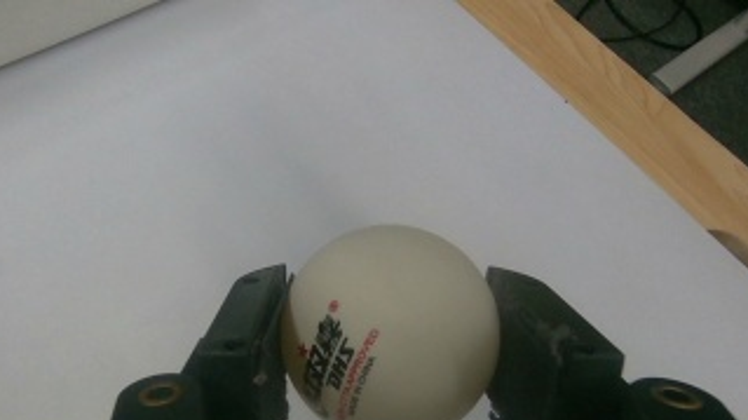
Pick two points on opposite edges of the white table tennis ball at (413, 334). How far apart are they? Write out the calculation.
Real size: about 3.7 cm
Opposite edges: (282, 334), (498, 334)
Apparent size = 498 - 282 = 216 px
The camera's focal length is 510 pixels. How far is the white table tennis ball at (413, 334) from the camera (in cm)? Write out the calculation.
Depth = focal length * real size / apparent size = 510 * 3.7 / 216 = 8.7 cm
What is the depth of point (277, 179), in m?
0.305
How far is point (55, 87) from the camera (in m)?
0.307
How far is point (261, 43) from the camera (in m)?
0.341
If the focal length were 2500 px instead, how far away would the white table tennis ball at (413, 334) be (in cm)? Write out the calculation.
Depth = focal length * real size / apparent size = 2500 * 3.7 / 216 = 42.8 cm
